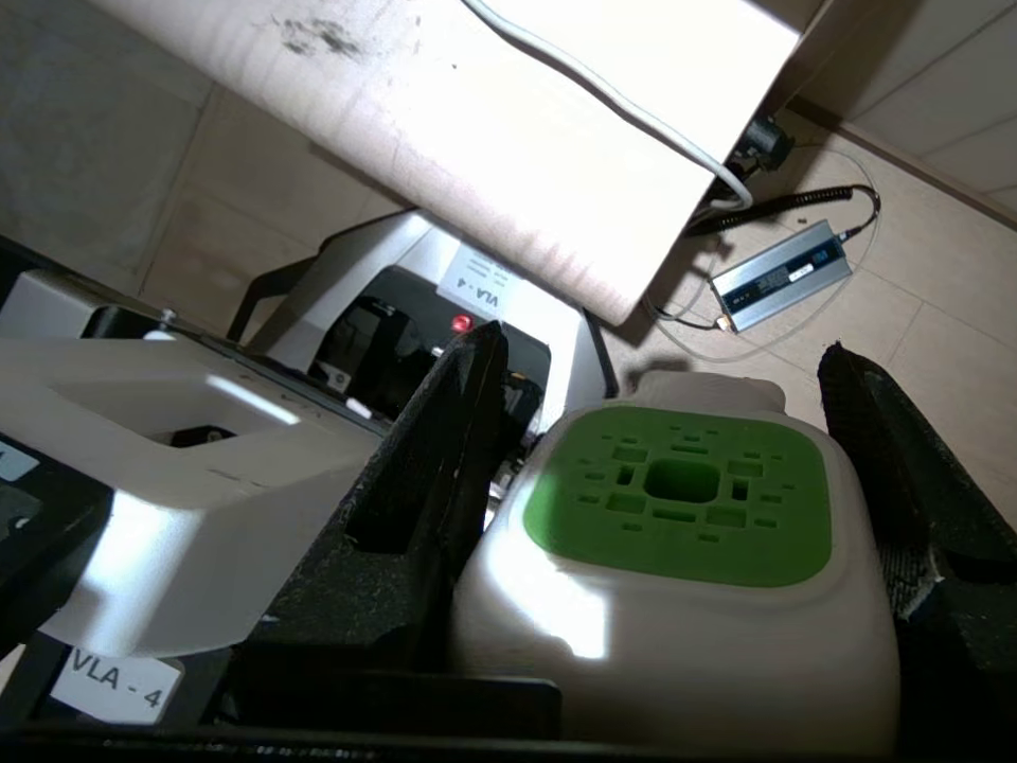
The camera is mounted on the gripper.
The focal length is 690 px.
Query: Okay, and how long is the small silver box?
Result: 21.3 centimetres
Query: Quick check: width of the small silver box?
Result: 9.9 centimetres
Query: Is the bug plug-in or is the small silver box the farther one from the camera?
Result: the small silver box
